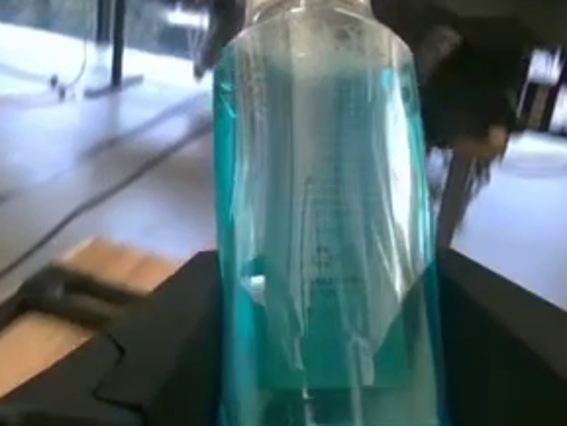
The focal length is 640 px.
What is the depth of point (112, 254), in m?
0.880
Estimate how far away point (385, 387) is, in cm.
8.7
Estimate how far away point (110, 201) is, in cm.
306.8
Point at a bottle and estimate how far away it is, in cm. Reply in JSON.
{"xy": [332, 356], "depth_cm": 8.8}
